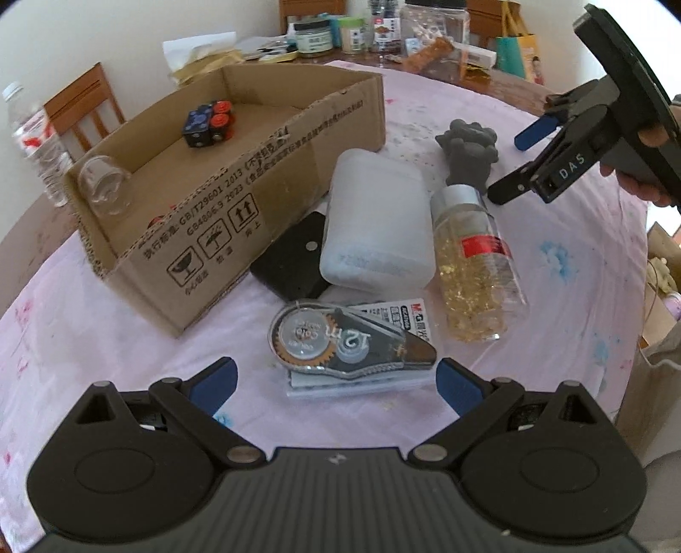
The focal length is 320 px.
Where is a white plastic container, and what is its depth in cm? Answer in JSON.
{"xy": [377, 246], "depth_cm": 16.1}
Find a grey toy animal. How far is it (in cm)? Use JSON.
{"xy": [469, 146], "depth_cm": 21.6}
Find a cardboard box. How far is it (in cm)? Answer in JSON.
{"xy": [237, 192], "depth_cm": 17.2}
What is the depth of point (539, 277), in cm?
18.7
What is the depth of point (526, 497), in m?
0.040
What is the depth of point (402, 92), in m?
0.359
